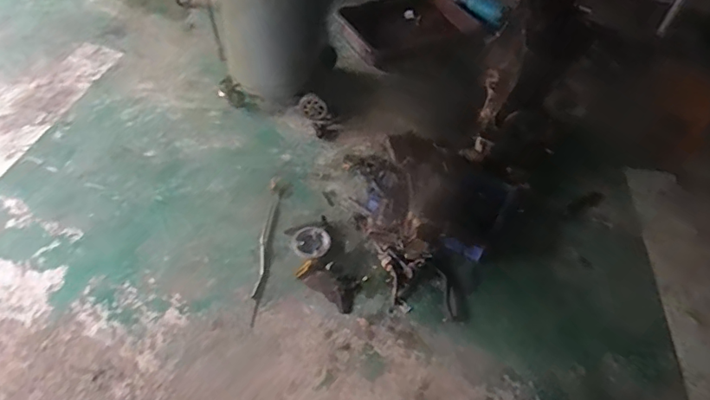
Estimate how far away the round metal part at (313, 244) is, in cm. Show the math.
Endpoints: (290, 242), (331, 242)
Actual size ≈ 13.3 cm
Size in pixels = 331 − 290 = 41 px
Focal length ≈ 510 px
Distance from the camera = focal length × actual size / size in pixels = 510 × 13.3 / 41 = 165.4 cm
